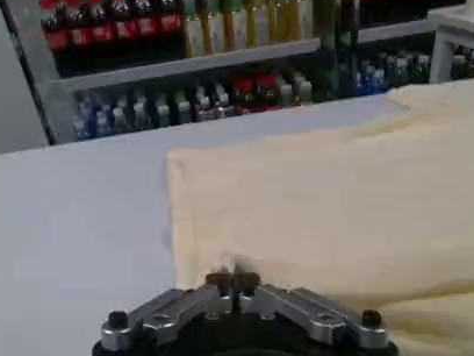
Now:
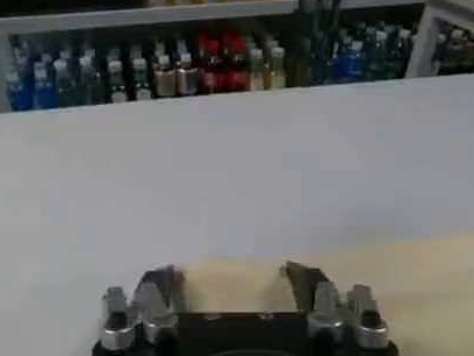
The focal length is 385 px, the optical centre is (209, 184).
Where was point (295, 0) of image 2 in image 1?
[317, 40]
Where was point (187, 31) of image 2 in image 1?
[224, 76]
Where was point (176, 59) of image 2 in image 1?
[215, 100]
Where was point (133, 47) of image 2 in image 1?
[177, 93]
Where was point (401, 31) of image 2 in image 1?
[420, 57]
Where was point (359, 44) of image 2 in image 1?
[381, 72]
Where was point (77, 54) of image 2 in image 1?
[131, 102]
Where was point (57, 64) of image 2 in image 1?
[115, 111]
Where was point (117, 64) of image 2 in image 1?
[165, 108]
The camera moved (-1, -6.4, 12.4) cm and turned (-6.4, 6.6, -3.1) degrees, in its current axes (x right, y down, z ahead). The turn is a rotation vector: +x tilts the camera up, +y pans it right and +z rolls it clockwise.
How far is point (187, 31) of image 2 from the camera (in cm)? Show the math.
In image 1: (224, 76)
Lens distortion: small
Corrected for the turn = (224, 76) rotated by (6.4, -6.6, 3.1) degrees = (187, 28)
Shift in y = 28 - 31 = -3 px, too small to triangulate
Depth by eye ~ 128.7 cm
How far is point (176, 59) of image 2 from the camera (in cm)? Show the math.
In image 1: (215, 100)
Lens distortion: small
Corrected for the turn = (215, 100) rotated by (6.4, -6.6, 3.1) degrees = (176, 52)
Shift in y = 52 - 59 = -7 px, too small to triangulate
Depth by eye ~ 118.1 cm
